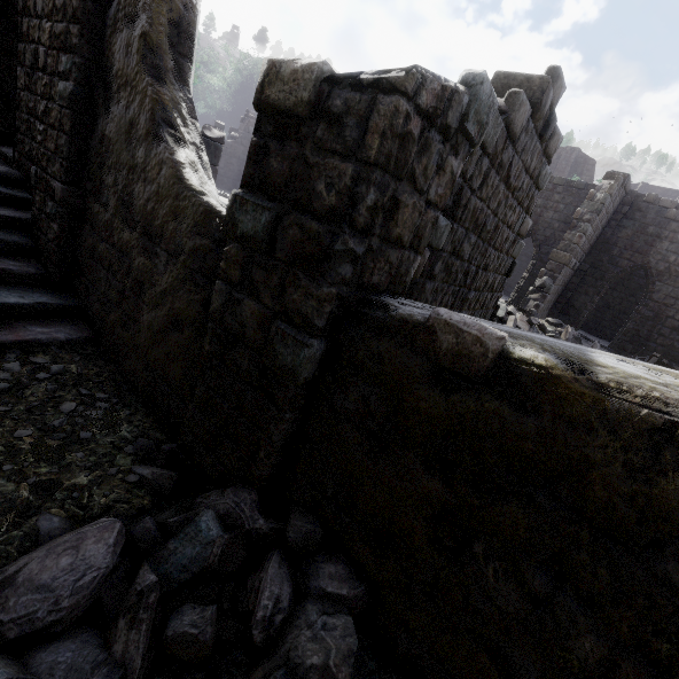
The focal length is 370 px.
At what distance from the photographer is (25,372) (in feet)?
16.3

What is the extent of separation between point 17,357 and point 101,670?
4519mm

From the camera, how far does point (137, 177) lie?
16.4 ft

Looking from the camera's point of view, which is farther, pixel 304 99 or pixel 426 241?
pixel 426 241

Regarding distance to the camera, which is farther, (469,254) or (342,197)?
(469,254)

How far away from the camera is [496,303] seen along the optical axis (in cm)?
906

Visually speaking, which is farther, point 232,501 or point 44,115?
point 44,115

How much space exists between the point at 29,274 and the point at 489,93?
7287mm

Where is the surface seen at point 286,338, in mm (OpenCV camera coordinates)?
(-447, -2, 3063)

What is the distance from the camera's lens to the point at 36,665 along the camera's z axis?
7.75ft

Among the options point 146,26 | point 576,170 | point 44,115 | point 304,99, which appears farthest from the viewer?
point 576,170

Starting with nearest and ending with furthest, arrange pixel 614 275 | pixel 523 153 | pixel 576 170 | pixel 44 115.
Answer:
pixel 523 153, pixel 44 115, pixel 614 275, pixel 576 170

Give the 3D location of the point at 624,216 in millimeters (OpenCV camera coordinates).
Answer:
(13384, -5775, 17559)

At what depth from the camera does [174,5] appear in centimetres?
484

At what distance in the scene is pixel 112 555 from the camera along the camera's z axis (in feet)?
9.52

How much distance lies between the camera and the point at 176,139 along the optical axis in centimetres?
486

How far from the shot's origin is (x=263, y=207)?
310 centimetres

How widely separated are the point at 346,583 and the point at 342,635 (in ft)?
1.35

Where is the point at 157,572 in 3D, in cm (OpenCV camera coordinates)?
(-154, 198, 304)

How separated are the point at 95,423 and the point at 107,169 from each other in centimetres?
372

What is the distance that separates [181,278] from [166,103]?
2.32m

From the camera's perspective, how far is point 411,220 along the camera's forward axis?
3223mm

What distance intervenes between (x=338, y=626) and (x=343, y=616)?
0.36ft
